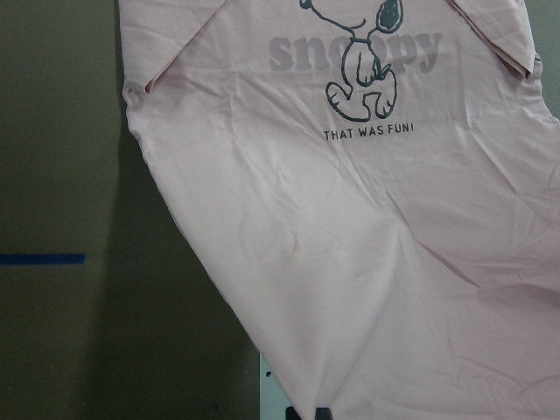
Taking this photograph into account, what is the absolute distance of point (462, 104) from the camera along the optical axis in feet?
1.45

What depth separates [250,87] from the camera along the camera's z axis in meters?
0.38

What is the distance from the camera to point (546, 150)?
445 mm

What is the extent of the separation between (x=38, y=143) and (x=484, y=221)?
434mm

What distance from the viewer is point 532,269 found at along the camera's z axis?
0.41 meters

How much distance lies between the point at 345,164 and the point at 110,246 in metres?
0.23

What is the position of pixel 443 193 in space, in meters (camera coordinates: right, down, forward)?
(0.168, -0.019, 0.419)

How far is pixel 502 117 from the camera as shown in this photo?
45.0cm

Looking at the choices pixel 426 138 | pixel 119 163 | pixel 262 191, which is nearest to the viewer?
pixel 262 191

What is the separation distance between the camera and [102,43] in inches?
14.65

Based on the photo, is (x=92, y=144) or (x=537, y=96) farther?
(x=537, y=96)

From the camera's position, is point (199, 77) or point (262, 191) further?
point (199, 77)

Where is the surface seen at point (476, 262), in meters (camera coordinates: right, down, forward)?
(0.195, 0.049, 0.404)

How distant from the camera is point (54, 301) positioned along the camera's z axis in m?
0.35

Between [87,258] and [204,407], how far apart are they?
6.66 inches

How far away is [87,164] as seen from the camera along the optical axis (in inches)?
14.38

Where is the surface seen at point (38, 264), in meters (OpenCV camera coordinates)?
(-0.207, 0.045, 0.348)

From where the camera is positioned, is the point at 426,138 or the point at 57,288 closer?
the point at 57,288

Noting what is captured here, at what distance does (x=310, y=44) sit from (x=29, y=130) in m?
0.27

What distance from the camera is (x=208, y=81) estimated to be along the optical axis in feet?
1.23

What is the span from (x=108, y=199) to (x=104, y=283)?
0.242 ft

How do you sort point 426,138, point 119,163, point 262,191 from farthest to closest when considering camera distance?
point 426,138 → point 119,163 → point 262,191

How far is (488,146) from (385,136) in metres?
0.12
